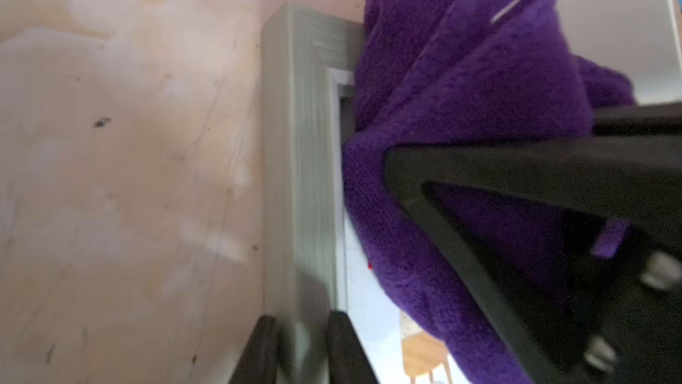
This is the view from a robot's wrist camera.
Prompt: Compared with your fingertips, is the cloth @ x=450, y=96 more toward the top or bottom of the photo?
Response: top

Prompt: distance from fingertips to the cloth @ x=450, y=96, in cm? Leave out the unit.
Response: 7.7

